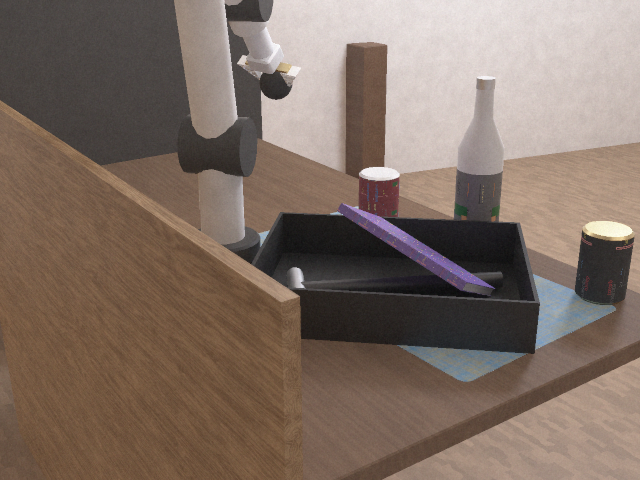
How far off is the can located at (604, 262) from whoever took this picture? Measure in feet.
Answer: The camera sees the can located at (604, 262) at a depth of 3.8 ft.
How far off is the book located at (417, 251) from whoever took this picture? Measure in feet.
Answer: The camera sees the book located at (417, 251) at a depth of 3.7 ft.
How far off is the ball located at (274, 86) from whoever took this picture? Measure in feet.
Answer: The camera sees the ball located at (274, 86) at a depth of 5.2 ft.
